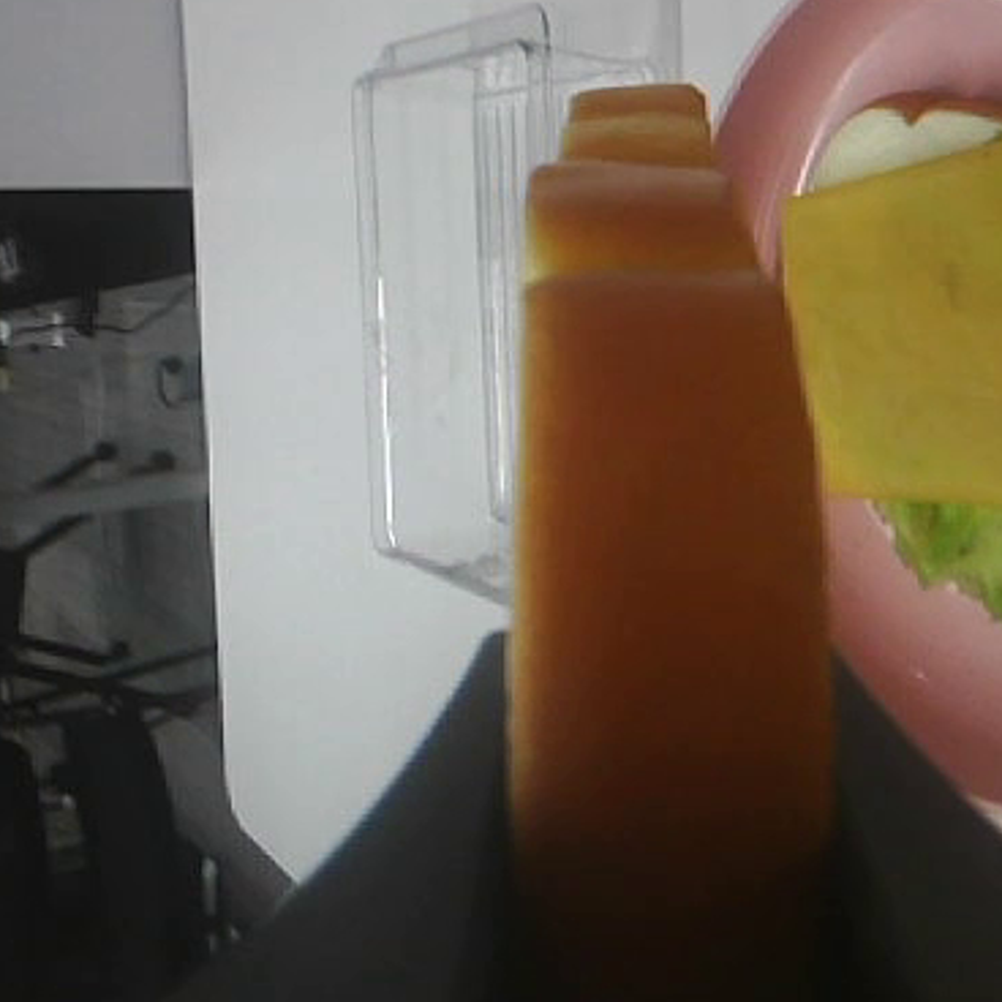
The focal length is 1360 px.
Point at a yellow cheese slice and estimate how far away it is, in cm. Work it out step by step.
Location: (924, 273)
Edges: (908, 166), (951, 498)
Size in the image = √((951 − 908)² + (498 − 166)²) = 335 px
Physical size ≈ 7.9 cm
Distance = focal length × physical size / size in the image = 1360 × 7.9 / 335 = 32.1 cm
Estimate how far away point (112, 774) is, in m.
2.357
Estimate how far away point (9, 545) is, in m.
2.913
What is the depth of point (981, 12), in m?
0.339
